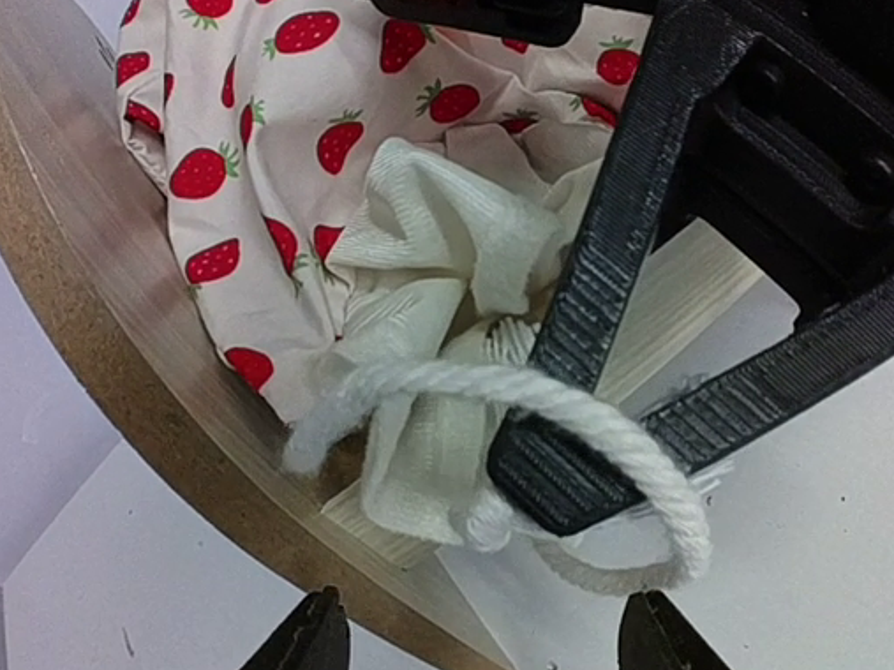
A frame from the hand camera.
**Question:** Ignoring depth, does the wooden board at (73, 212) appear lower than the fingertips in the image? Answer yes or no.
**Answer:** no

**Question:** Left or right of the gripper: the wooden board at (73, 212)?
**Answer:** left

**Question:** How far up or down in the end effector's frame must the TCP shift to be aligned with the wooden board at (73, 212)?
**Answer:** 6.9 cm up

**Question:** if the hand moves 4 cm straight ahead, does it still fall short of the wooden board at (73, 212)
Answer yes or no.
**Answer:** no

